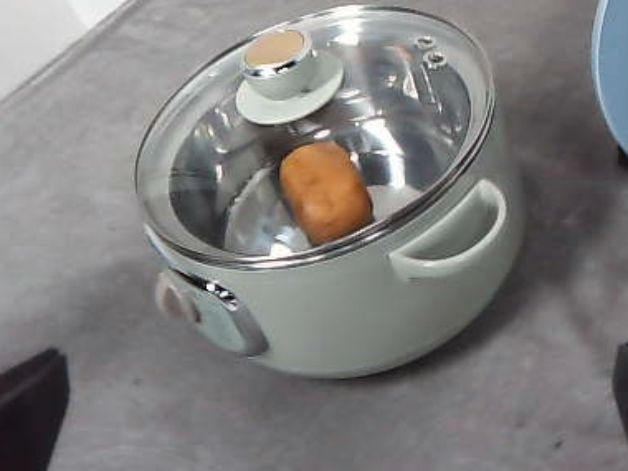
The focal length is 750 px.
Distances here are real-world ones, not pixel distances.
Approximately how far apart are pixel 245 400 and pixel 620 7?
0.347 meters

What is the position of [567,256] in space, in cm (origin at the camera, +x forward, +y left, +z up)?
(50.6, -17.3, -1.5)

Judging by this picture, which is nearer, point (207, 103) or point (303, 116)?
point (303, 116)

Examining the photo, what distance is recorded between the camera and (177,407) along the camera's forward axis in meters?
0.533

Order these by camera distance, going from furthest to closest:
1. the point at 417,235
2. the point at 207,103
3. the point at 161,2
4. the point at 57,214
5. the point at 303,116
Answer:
the point at 161,2
the point at 57,214
the point at 207,103
the point at 303,116
the point at 417,235

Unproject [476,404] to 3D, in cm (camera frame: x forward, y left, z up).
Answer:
(45.7, -9.9, -10.2)

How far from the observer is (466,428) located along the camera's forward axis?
0.449 metres

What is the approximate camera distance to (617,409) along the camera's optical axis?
0.112 meters

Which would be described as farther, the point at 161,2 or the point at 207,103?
the point at 161,2

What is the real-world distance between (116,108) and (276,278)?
488 millimetres

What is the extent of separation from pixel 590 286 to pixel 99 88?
60.5 cm

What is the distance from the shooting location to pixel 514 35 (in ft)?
2.246

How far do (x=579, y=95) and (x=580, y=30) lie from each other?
0.089 metres

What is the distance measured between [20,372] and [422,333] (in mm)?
351

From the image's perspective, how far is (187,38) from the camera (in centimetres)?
87.5

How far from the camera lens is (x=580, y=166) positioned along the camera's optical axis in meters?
0.555

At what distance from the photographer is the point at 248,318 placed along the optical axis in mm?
437

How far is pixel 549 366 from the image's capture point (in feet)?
1.503

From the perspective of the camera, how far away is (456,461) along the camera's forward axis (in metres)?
0.437

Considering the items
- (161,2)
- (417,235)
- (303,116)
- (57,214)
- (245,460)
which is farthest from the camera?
(161,2)

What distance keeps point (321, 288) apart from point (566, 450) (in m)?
0.164

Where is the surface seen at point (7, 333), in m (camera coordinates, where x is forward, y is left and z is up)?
(0.639, 0.254, -0.080)

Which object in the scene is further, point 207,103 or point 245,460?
point 207,103
